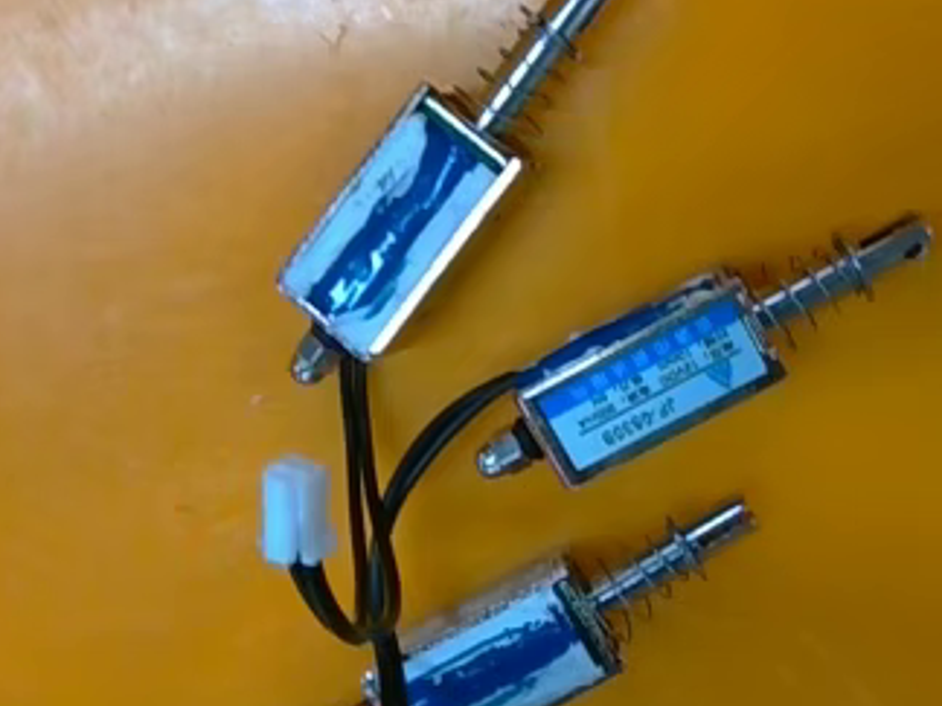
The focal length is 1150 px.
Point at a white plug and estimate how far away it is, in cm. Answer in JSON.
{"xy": [295, 501], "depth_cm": 15.2}
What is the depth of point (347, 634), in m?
0.155
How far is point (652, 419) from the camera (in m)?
0.136
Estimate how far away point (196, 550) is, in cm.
15.9
